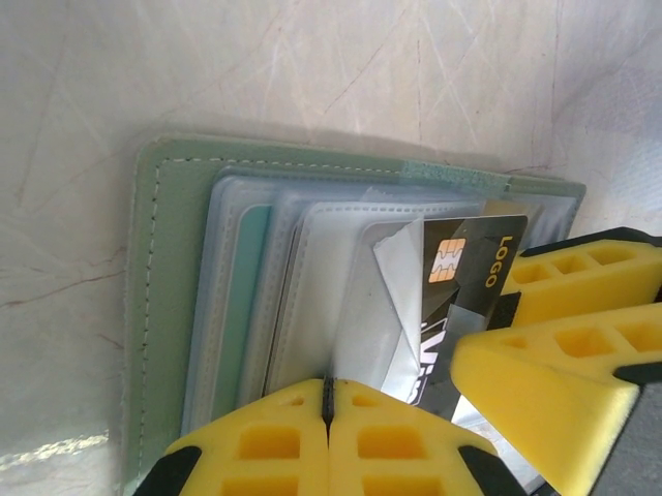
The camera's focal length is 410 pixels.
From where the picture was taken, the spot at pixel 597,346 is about 0.09m away.
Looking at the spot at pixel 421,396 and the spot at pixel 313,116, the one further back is the spot at pixel 421,396.
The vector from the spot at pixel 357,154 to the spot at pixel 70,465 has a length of 0.09m.
